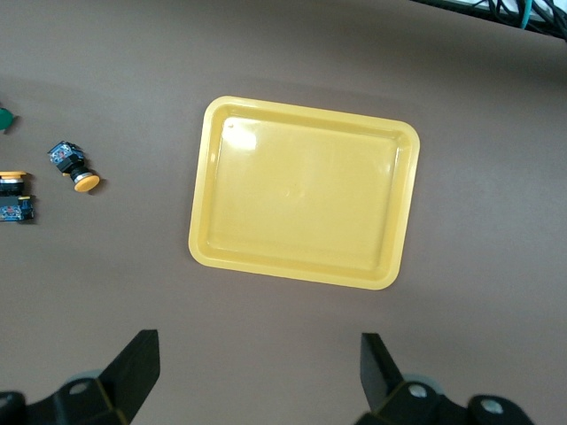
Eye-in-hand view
<question>whether point column 14, row 112 is farther from the viewer than point column 130, row 401
Options: Yes | No</question>
<answer>Yes</answer>
<question>what is distance of point column 387, row 383 to the camera
Options: 19.3 centimeters | 11.3 centimeters</question>
<answer>11.3 centimeters</answer>
<question>Does the camera see point column 385, row 385 at a greater distance than point column 10, row 114?
Options: No | Yes</question>
<answer>No</answer>
<question>Depth to point column 485, row 18, please.
Options: 55.2 centimeters | 16.0 centimeters | 8.6 centimeters | 29.7 centimeters</question>
<answer>55.2 centimeters</answer>
<question>How far into the scene is point column 217, row 64, counting from the camera?
Options: 54.7 centimeters | 27.2 centimeters</question>
<answer>54.7 centimeters</answer>
<question>How much is the distance from point column 217, row 64 to point column 130, row 401?
Options: 52.8 centimeters | 30.8 centimeters</question>
<answer>52.8 centimeters</answer>
